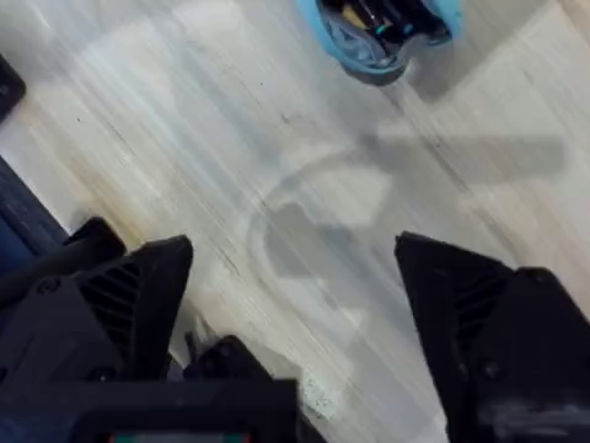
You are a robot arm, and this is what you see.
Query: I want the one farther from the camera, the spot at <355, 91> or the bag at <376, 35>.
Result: The spot at <355, 91>
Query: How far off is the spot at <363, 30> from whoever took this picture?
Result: Approx. 0.320 metres
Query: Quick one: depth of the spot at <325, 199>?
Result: Approx. 0.392 metres
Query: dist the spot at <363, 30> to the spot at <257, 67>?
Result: Approx. 0.099 metres
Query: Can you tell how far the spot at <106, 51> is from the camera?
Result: Approx. 0.395 metres
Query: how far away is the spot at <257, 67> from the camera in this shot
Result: Approx. 0.377 metres
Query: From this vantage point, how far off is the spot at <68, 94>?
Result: Approx. 0.409 metres
